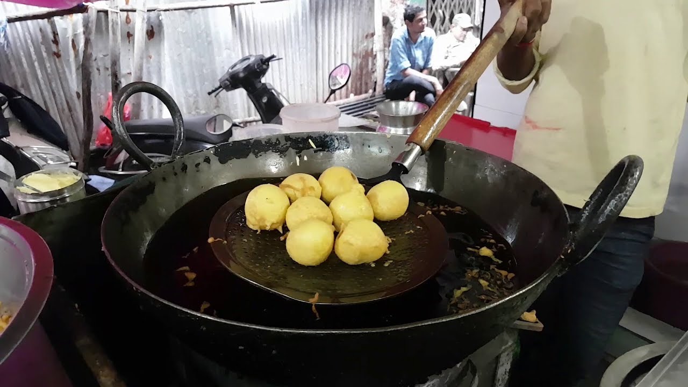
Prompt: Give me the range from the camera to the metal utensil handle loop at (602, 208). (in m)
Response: 0.627

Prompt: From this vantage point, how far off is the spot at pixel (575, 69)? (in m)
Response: 0.983

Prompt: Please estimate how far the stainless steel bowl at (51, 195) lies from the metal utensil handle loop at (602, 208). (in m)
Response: 0.966

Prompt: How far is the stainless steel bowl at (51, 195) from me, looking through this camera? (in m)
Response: 1.001

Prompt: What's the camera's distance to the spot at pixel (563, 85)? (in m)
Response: 1.001

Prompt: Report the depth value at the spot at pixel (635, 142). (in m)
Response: 0.965

